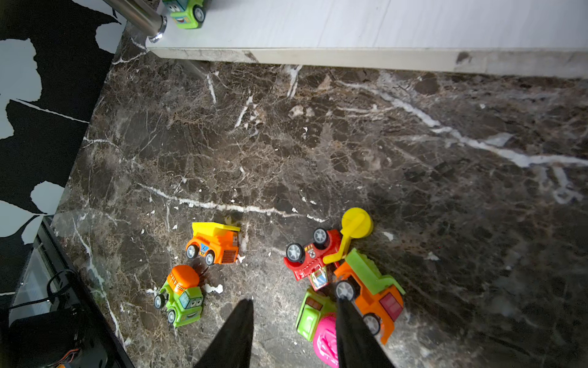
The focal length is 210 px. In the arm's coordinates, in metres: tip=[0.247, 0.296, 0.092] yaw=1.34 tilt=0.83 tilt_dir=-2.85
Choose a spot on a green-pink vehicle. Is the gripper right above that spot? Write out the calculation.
Green-pink vehicle: pixel (313, 318)
Going straight down, the gripper lands at: (332, 283)
Offset right in the image ≈ -0.011 m
Offset up in the image ≈ -0.020 m
Image right, in the arm's axes = (cos(yaw), sin(yaw)) = (cos(1.34), sin(1.34)) = (0.229, 0.973)
Image up, in the arm's axes = (-sin(yaw), cos(yaw)) = (-0.973, 0.229)
Move = offset right × image right + offset up × image up = -0.011 × (0.229, 0.973) + (-0.020) × (-0.973, 0.229) = (0.017, -0.015) m
New position = tip + move = (0.247, 0.296) + (0.017, -0.015) = (0.264, 0.281) m
Distance to move = √(0.017² + (-0.015)²) = 0.023 m
Lined up (within 0.02 m)? 0.023 ≥ 0.02, so no
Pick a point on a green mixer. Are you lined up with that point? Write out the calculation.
Green mixer: pixel (183, 297)
Going straight down, the gripper lands at: (332, 283)
Offset right in the image ≈ -0.149 m
Offset up in the image ≈ -0.025 m
Image right, in the arm's axes = (cos(yaw), sin(yaw)) = (cos(1.34), sin(1.34)) = (0.229, 0.973)
Image up, in the arm's axes = (-sin(yaw), cos(yaw)) = (-0.973, 0.229)
Move = offset right × image right + offset up × image up = -0.149 × (0.229, 0.973) + (-0.025) × (-0.973, 0.229) = (-0.010, -0.151) m
New position = tip + move = (0.247, 0.296) + (-0.010, -0.151) = (0.237, 0.145) m
Distance to move = √((-0.010)² + (-0.151)²) = 0.151 m
Lined up (within 0.02 m)? 0.151 ≥ 0.02, so no
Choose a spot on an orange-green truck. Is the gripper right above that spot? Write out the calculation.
Orange-green truck: pixel (372, 287)
Going straight down, the gripper lands at: (332, 283)
Offset right in the image ≈ 0.027 m
Offset up in the image ≈ 0.001 m
Image right, in the arm's axes = (cos(yaw), sin(yaw)) = (cos(1.34), sin(1.34)) = (0.229, 0.973)
Image up, in the arm's axes = (-sin(yaw), cos(yaw)) = (-0.973, 0.229)
Move = offset right × image right + offset up × image up = 0.027 × (0.229, 0.973) + 0.001 × (-0.973, 0.229) = (0.005, 0.026) m
New position = tip + move = (0.247, 0.296) + (0.005, 0.026) = (0.252, 0.322) m
Distance to move = √(0.005² + 0.026²) = 0.026 m
Lined up (within 0.02 m)? 0.026 ≥ 0.02, so no
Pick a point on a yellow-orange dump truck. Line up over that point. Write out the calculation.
Yellow-orange dump truck: pixel (214, 244)
Going straight down, the gripper lands at: (332, 283)
Offset right in the image ≈ -0.109 m
Offset up in the image ≈ 0.024 m
Image right, in the arm's axes = (cos(yaw), sin(yaw)) = (cos(1.34), sin(1.34)) = (0.229, 0.973)
Image up, in the arm's axes = (-sin(yaw), cos(yaw)) = (-0.973, 0.229)
Move = offset right × image right + offset up × image up = -0.109 × (0.229, 0.973) + 0.024 × (-0.973, 0.229) = (-0.048, -0.101) m
New position = tip + move = (0.247, 0.296) + (-0.048, -0.101) = (0.199, 0.195) m
Distance to move = √((-0.048)² + (-0.101)²) = 0.112 m
Lined up before moving (within 0.02 m)? 0.112 ≥ 0.02, so no
